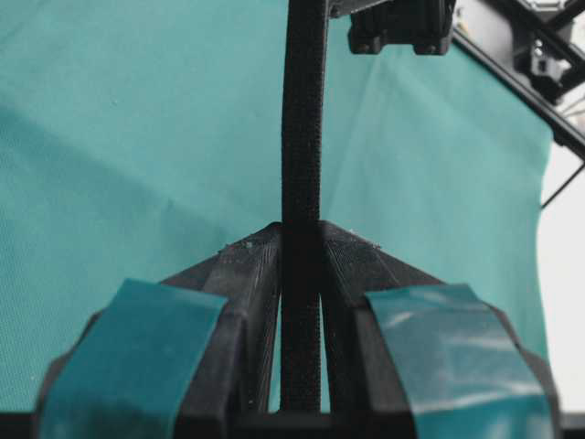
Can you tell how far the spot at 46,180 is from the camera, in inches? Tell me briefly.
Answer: The distance between the lens and the spot at 46,180 is 13.7 inches.
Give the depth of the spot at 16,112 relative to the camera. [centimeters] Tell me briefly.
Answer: The estimated depth of the spot at 16,112 from the camera is 35.7 centimeters.
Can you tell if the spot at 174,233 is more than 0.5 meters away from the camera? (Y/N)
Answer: N
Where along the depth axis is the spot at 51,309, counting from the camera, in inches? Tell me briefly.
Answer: The spot at 51,309 has a depth from the camera of 12.4 inches.
